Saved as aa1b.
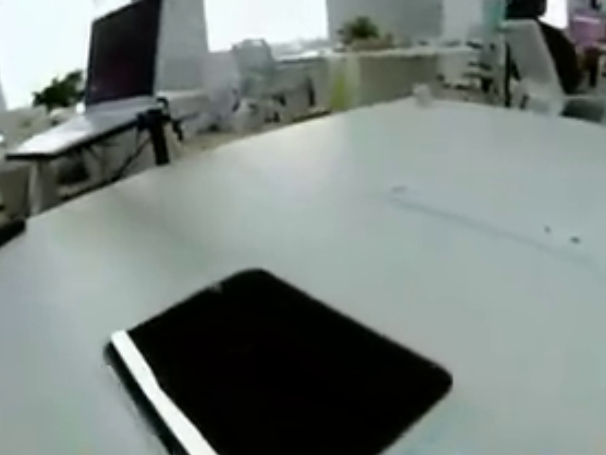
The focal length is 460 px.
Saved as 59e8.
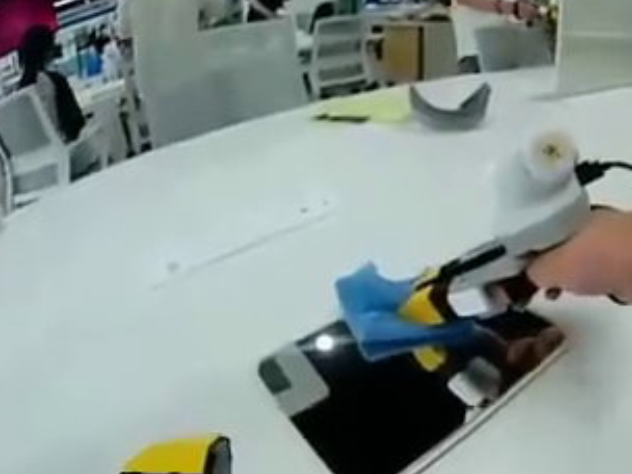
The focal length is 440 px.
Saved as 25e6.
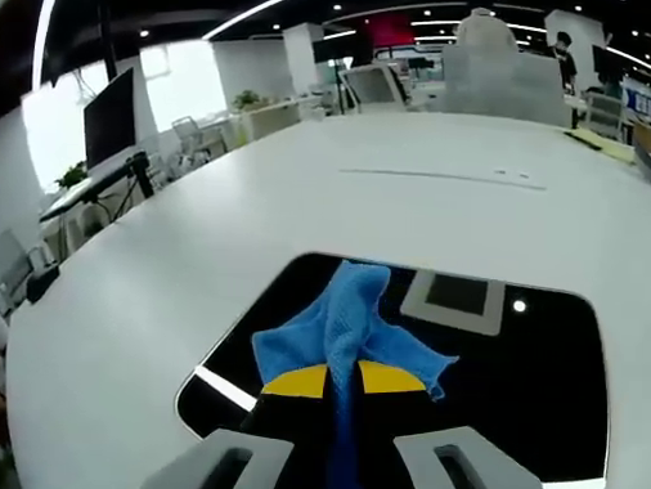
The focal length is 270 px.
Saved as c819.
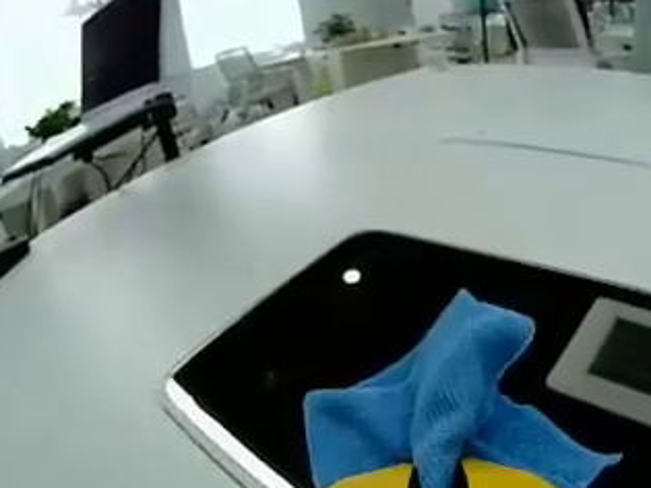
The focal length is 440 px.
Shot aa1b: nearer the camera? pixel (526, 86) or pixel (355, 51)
pixel (526, 86)
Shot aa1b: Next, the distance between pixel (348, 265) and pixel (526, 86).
2.00 meters
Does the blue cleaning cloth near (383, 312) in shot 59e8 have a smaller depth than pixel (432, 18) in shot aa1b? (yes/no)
yes
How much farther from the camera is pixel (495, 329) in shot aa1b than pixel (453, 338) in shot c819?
0.16 meters
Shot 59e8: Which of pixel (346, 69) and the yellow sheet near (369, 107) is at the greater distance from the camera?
pixel (346, 69)
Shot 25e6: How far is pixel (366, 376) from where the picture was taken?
0.09 meters
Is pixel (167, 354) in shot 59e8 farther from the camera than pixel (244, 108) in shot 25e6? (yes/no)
no
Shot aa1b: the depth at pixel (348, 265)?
0.41 meters
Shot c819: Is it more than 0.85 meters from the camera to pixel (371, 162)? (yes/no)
no
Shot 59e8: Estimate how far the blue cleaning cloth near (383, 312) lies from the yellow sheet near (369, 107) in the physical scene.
0.81 meters
